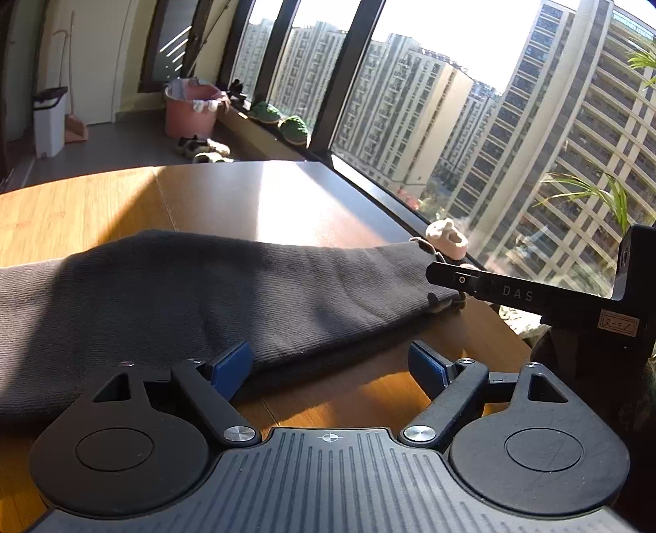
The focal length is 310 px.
Which one is closer up, the dark grey knitted garment at [230, 295] or pixel [121, 391]?
A) the dark grey knitted garment at [230, 295]
B) pixel [121, 391]
B) pixel [121, 391]

Which one is closer up, pixel [187, 133] or the wooden table at [82, 205]?
A) pixel [187, 133]
B) the wooden table at [82, 205]
B) the wooden table at [82, 205]

Which one is closer up, pixel [281, 225] or pixel [592, 232]?
A) pixel [592, 232]
B) pixel [281, 225]
B) pixel [281, 225]

Which one is closer up, pixel [334, 269] or pixel [440, 49]?
A) pixel [440, 49]
B) pixel [334, 269]
B) pixel [334, 269]

How far is the dark grey knitted garment at [230, 295] to the wooden table at [82, 205]?
A) 19.6 centimetres
B) 4.4 centimetres
C) 9.3 centimetres
A) 19.6 centimetres

How far from the camera would you say pixel [187, 210] is?
A) 27.6 centimetres
B) 55.2 centimetres
A) 27.6 centimetres

Estimate the distance that separates pixel [592, 232] and pixel [440, 49].
A) 91.3 centimetres
B) 64.2 centimetres
C) 129.7 centimetres
D) 45.2 centimetres
A) 91.3 centimetres

Distance, pixel [121, 391] to pixel [281, 225]?
A) 24.8 centimetres
B) 12.0 centimetres
A) 24.8 centimetres

